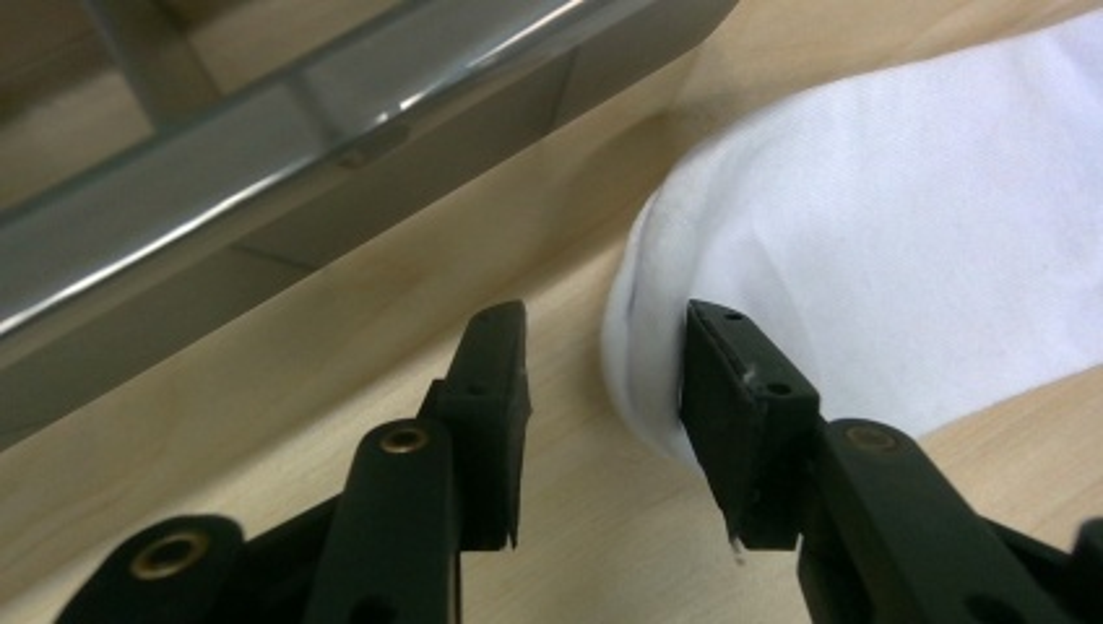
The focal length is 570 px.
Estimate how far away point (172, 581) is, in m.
0.051
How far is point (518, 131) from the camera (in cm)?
11.3
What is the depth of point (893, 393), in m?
0.128
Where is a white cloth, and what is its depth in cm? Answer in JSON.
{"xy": [883, 217], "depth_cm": 12.8}
